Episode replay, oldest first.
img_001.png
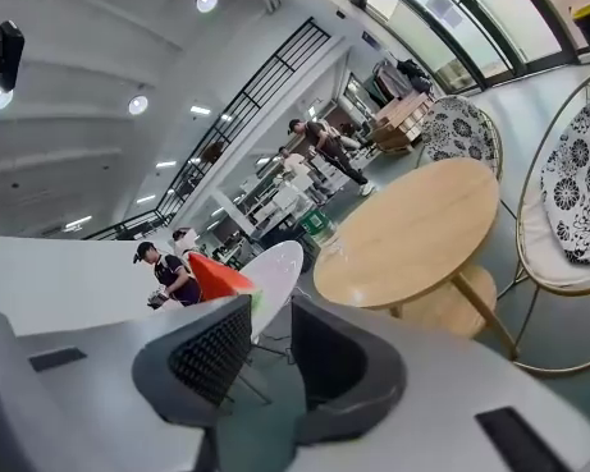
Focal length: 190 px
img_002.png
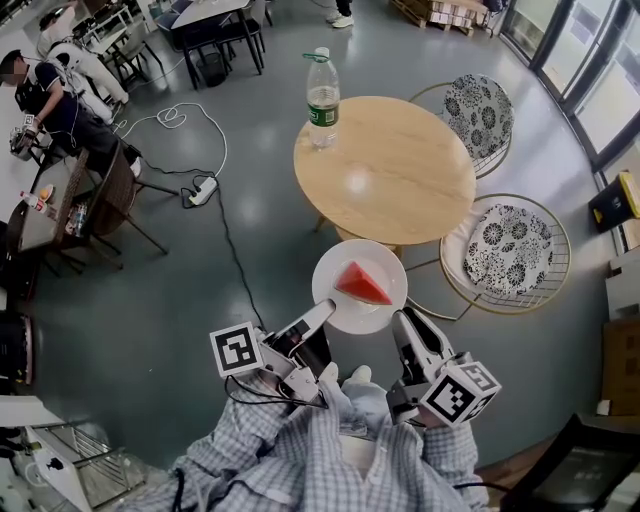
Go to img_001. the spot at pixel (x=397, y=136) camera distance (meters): 2.58
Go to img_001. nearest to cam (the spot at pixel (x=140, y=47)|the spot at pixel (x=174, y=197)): spot at pixel (x=140, y=47)
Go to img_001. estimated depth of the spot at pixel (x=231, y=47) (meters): 3.02
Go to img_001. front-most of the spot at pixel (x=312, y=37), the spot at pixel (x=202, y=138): spot at pixel (x=312, y=37)
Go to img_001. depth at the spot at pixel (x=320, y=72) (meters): 3.19
